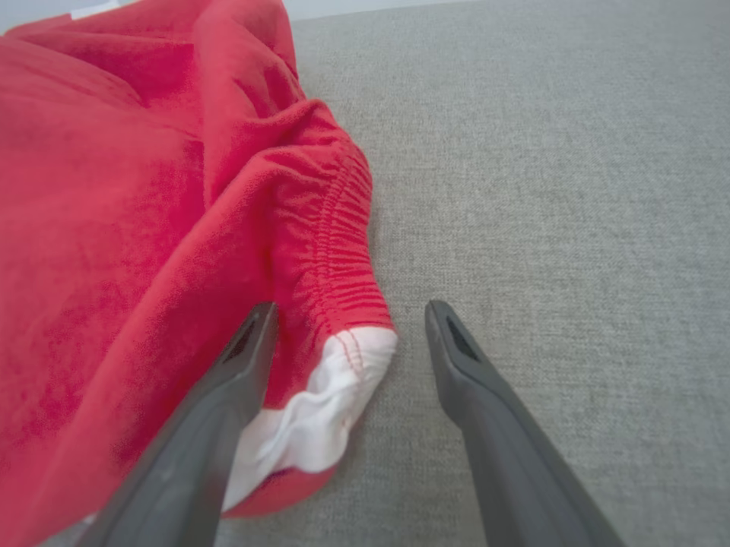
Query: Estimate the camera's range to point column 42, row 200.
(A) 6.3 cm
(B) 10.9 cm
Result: B
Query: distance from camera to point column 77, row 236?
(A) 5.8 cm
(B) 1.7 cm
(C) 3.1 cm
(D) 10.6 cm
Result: D
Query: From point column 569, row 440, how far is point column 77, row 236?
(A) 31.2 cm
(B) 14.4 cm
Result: B
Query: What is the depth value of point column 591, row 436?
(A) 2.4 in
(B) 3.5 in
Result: B
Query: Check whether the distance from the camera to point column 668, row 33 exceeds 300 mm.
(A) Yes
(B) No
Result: B
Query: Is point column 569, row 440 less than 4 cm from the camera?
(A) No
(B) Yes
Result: A
